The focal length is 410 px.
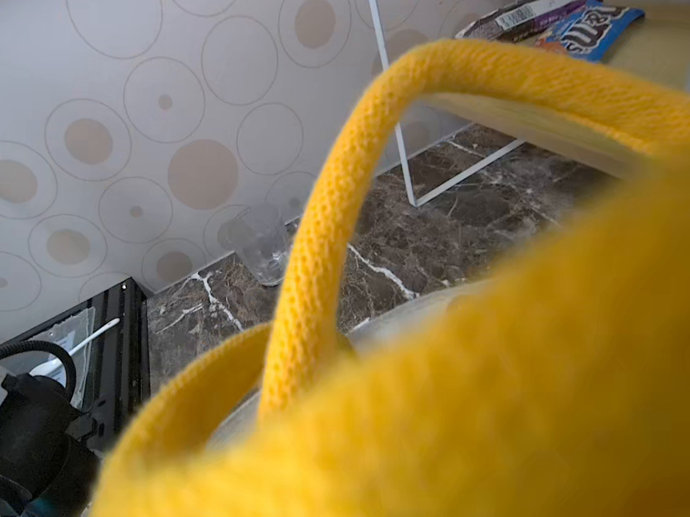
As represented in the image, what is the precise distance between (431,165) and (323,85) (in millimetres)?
192

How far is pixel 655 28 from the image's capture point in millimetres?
378

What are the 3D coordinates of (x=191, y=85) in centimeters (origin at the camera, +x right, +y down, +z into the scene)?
(-20.6, -21.6, 51.1)

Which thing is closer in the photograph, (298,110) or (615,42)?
(615,42)

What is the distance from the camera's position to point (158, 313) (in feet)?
1.766

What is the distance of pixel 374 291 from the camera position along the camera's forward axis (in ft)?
1.557

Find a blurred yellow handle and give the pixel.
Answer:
(488, 423)

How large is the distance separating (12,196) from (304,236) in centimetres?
60.3

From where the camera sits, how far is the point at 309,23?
1.772ft

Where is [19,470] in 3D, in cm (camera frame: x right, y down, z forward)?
(-24.5, 14.9, 27.4)

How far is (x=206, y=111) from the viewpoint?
0.535 m

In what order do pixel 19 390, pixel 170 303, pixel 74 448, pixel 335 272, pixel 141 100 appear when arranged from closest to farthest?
pixel 335 272 → pixel 19 390 → pixel 74 448 → pixel 141 100 → pixel 170 303

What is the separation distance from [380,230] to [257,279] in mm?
171

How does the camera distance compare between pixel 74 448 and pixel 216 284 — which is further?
pixel 216 284

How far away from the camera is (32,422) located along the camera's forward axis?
28.8 cm

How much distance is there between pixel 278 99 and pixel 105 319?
1.287ft

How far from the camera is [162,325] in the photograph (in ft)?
1.709

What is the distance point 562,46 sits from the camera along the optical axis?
36.1 centimetres
